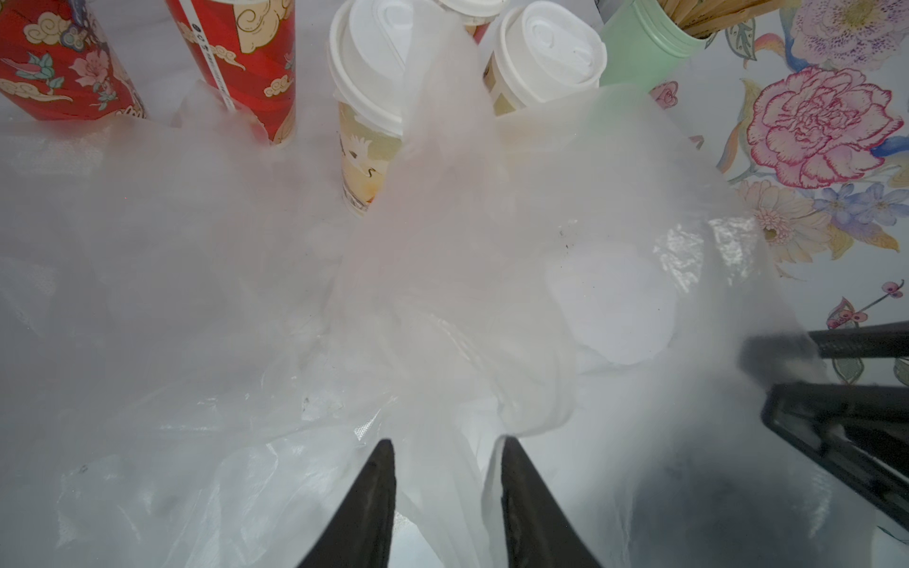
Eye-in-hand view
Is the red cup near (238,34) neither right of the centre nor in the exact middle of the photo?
yes
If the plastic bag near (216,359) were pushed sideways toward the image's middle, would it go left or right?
right
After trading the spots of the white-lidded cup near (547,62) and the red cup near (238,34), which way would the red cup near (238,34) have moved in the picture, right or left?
right
